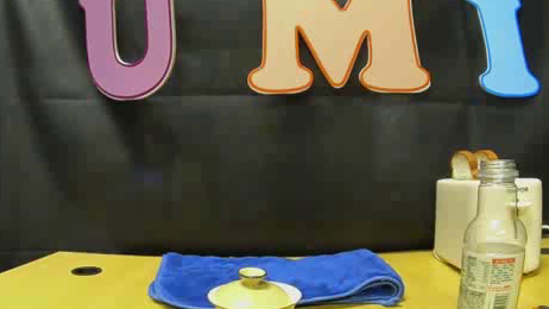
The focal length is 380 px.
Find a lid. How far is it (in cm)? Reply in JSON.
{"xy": [247, 295], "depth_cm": 31.5}
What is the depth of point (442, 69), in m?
0.66
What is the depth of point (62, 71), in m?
0.66
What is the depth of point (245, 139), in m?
0.67
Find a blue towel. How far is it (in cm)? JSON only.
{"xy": [348, 277], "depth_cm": 44.7}
